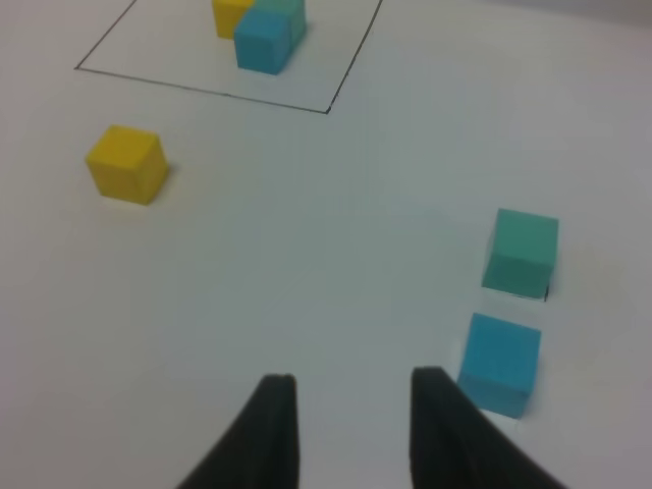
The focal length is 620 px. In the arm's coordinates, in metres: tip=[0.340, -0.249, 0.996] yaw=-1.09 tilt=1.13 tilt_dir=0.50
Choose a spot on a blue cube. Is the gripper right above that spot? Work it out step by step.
Blue cube: pixel (498, 363)
Where the gripper would land: below the picture
Offset right in the picture ≈ 0.090 m
Offset up in the picture ≈ 0.118 m
Picture right, in the arm's axes = (cos(yaw), sin(yaw)) = (cos(-1.09), sin(-1.09)) = (0.462, -0.887)
Picture up, in the arm's axes = (-sin(yaw), cos(yaw)) = (0.887, 0.462)
Move = offset right × picture right + offset up × picture up = 0.090 × (0.462, -0.887) + 0.118 × (0.887, 0.462) = (0.146, -0.025) m
Target = tip + move = (0.340, -0.249) + (0.146, -0.025) = (0.486, -0.274) m
Distance to move = √(0.146² + (-0.025)²) = 0.148 m
Lined up (within 0.02 m)? 0.148 ≥ 0.02, so no
